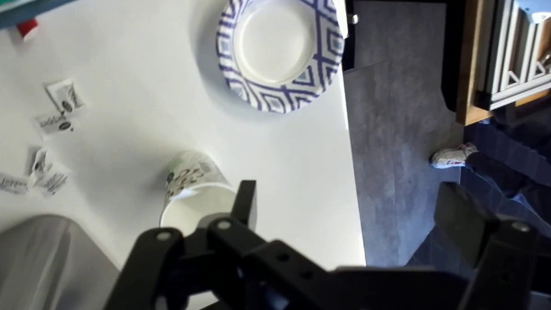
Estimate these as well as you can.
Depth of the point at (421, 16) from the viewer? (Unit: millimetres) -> 1557 millimetres
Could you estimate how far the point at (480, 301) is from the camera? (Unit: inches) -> 2.8 inches
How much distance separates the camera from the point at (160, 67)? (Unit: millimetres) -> 377 millimetres
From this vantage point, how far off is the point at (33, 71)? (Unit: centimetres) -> 34.1 centimetres
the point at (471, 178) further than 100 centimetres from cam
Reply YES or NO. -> YES
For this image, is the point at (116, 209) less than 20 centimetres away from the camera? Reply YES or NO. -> NO
